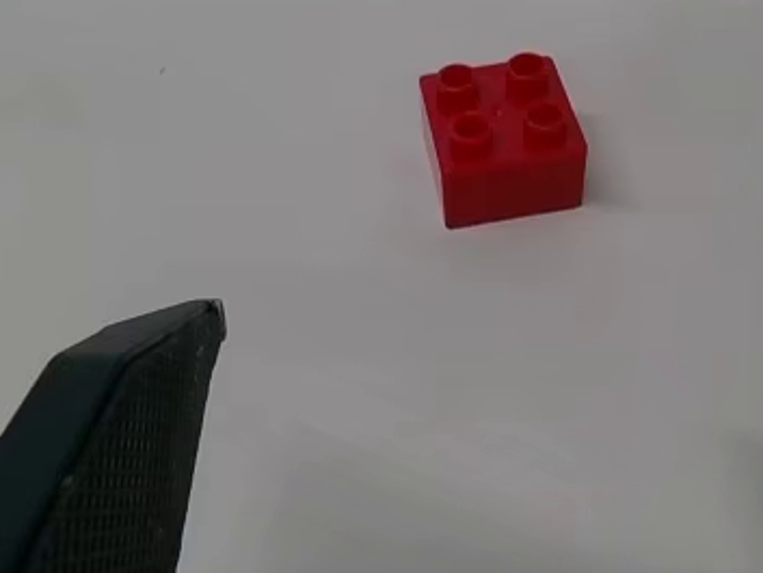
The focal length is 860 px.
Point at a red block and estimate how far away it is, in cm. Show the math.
Pixel: (502, 137)
Endpoints: (432, 151), (579, 125)
Apparent span = √((579 − 432)² + (151 − 125)²) = 149 px
Physical span ≈ 3.2 cm
Depth = focal length × physical span / apparent span = 860 × 3.2 / 149 = 18.5 cm
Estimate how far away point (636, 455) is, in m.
0.14
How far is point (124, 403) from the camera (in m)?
0.07
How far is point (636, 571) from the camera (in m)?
0.12
